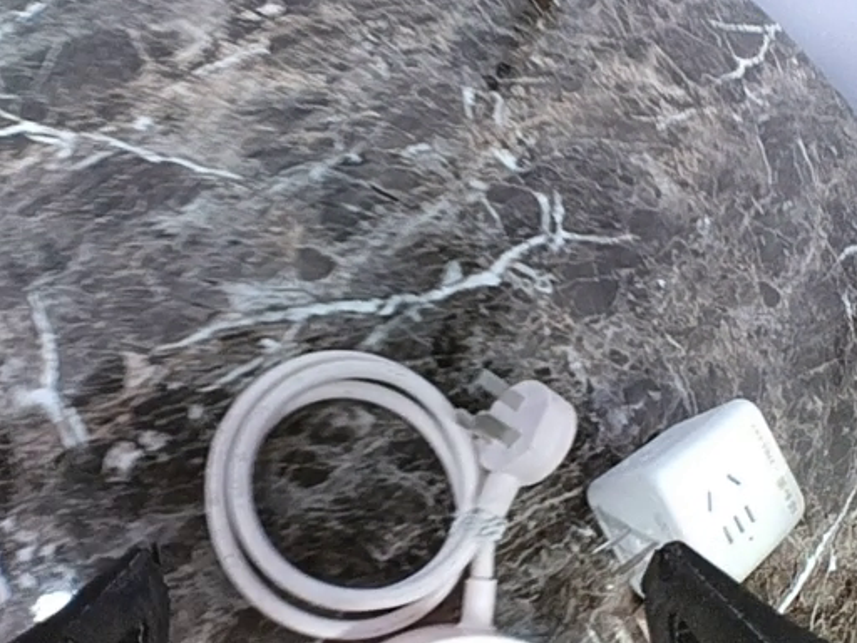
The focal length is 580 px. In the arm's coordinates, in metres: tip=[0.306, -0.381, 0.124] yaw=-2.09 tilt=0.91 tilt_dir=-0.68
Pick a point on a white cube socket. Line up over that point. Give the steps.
White cube socket: pixel (710, 486)
Spot straight below the gripper: (353, 574)
Gap right in the image: about 0.113 m
Gap up in the image: about 0.020 m
Image right, in the arm's axes = (cos(yaw), sin(yaw)) = (cos(-2.09), sin(-2.09)) = (-0.496, -0.868)
Image up, in the arm's axes = (-sin(yaw), cos(yaw)) = (0.868, -0.496)
Move = gap right * image right + gap up * image up = 0.113 * (-0.496, -0.868) + 0.020 * (0.868, -0.496) = (-0.039, -0.108) m
Goal = tip + move = (0.306, -0.381) + (-0.039, -0.108) = (0.267, -0.489) m
Distance to move = sqrt((-0.039)^2 + (-0.108)^2) = 0.115 m
Already lined up (within 0.02 m)? 0.115 >= 0.02, so no
